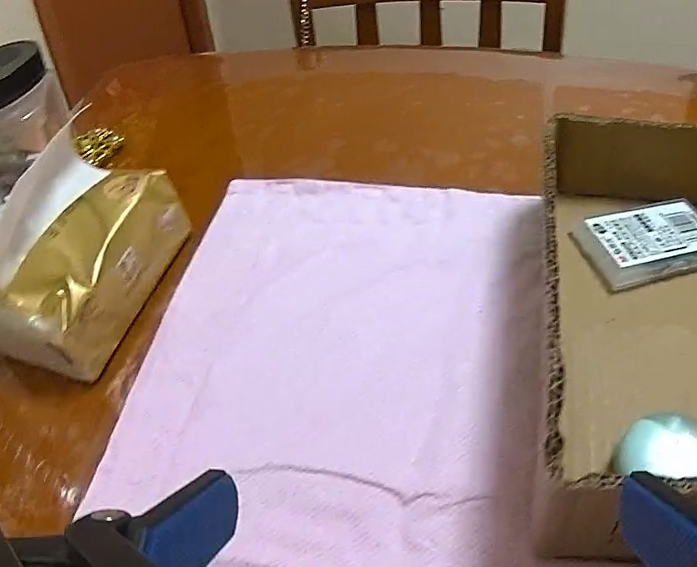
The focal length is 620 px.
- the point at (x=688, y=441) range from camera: 0.225 m
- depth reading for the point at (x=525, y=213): 0.390 m
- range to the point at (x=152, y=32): 1.862 m
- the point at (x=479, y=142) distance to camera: 0.458 m
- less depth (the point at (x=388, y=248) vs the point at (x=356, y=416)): the point at (x=356, y=416)
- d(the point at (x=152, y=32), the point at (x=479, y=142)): 1.752 m
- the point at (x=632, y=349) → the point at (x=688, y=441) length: 0.071 m
